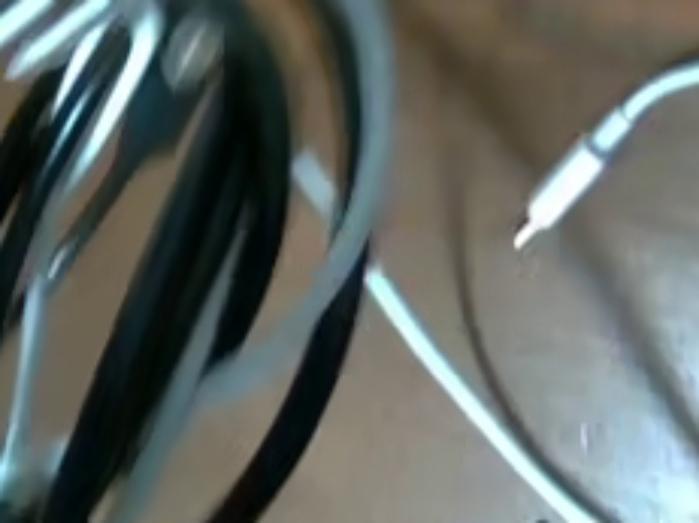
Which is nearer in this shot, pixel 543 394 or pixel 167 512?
pixel 543 394

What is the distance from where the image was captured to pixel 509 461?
214mm

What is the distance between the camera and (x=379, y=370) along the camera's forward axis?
0.758 feet

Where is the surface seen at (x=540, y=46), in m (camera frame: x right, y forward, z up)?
(0.034, 0.189, 0.040)

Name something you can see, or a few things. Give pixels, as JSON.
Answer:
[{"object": "cables", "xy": [164, 204]}]

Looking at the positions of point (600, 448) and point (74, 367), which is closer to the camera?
point (600, 448)

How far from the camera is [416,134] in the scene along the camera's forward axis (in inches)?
8.27

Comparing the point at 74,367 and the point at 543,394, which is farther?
the point at 74,367

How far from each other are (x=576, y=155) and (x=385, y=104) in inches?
1.71

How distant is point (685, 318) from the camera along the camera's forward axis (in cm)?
18.4

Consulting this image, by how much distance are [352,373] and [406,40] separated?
79mm

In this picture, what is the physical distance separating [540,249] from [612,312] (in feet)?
0.06

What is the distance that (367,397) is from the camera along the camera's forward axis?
0.23 metres

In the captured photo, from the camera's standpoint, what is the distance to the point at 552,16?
187 mm

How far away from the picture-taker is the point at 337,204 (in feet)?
0.75

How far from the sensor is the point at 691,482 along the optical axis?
0.19 meters

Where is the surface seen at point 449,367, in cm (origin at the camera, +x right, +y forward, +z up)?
(2.1, 21.9, -2.3)

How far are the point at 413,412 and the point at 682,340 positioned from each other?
65mm
